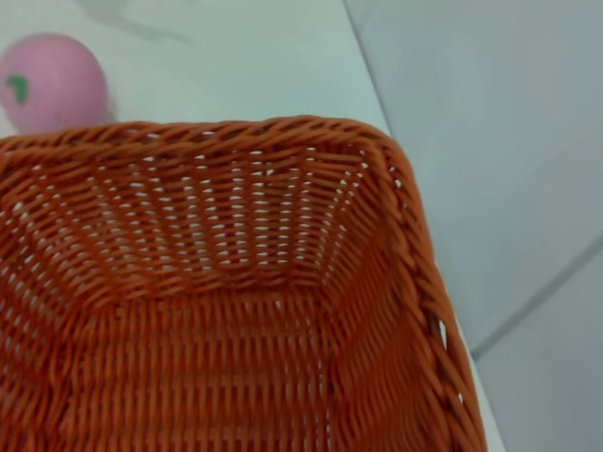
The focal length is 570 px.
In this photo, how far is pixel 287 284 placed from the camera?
40.9 cm

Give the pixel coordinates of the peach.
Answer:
(52,79)

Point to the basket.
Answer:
[236, 217]
